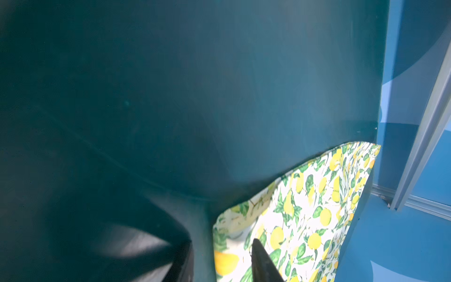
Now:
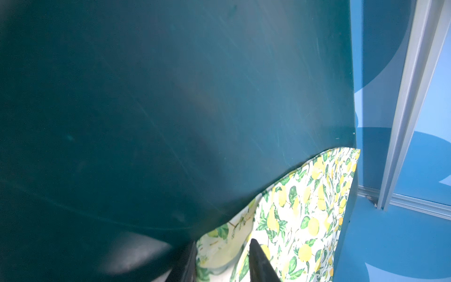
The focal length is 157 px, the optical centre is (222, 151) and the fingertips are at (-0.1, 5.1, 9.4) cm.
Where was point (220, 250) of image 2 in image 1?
[239, 225]
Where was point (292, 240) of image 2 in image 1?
[304, 226]
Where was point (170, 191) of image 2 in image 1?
[203, 164]
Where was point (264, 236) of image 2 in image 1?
[279, 219]
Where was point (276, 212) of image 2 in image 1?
[292, 197]
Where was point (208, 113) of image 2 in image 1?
[241, 94]
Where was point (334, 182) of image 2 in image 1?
[350, 177]
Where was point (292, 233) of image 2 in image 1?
[305, 220]
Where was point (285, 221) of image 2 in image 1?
[300, 207]
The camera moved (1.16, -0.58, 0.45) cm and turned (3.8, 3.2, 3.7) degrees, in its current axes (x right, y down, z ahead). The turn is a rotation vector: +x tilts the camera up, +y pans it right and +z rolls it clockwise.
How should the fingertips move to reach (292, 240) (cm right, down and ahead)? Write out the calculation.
Match in image 1: (304, 226)
Lens distortion: small
Without the rotation = (304, 226) rotated by (-3.8, -3.2, -3.7) degrees = (301, 232)
Parallax in x = 301 − 292 = 9 px, too small to triangulate
Depth by eye ≈ 17.9 cm
Right of the camera ≈ 7.9 cm
Down from the camera ≈ 9.4 cm
Offset = (right, down, depth) − fingertips = (7.9, 9.4, 17.9) − (-0.1, 5.1, 9.4) = (8.0, 4.3, 8.5) cm
If I closed now, would that point be between the fingertips? no
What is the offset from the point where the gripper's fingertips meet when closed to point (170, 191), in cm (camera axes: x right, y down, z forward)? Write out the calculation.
Match in image 1: (203, 164)
Lens distortion: small
Without the rotation = (203, 164) rotated by (-3.8, -3.2, -3.7) degrees = (195, 176)
Parallax in x = 195 − 170 = 25 px
Pixels from centre = 195 − 222 = -27 px
Depth = (focal length × move right − pixels from centre × move ahead) ÷ parallax = (157 × 1.16 − (-27) × 0.45) ÷ 25 = (182.12 − (-12.15)) ÷ 25 = 194.27 ÷ 25 = 7.8 cm
Right of the camera ≈ -2.6 cm
Down from the camera ≈ 1.8 cm
Offset = (right, down, depth) − fingertips = (-2.6, 1.8, 7.8) − (-0.1, 5.1, 9.4) = (-2.5, -3.3, -1.6) cm
If I closed now, would that point be between the fingertips? no
